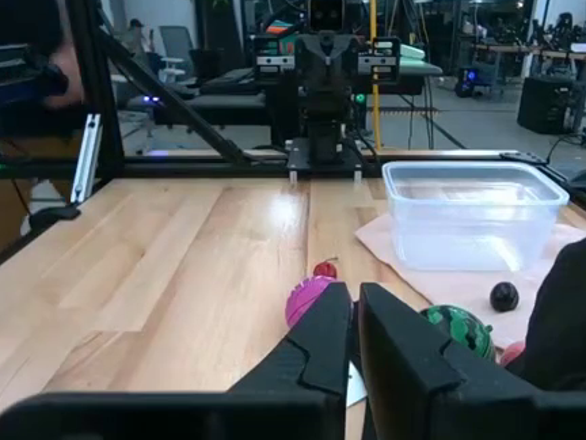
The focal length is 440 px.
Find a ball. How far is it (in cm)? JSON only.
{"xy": [453, 321], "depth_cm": 29.6}
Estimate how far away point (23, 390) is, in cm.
31.7
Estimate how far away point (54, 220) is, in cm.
59.6
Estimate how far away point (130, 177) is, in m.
0.765
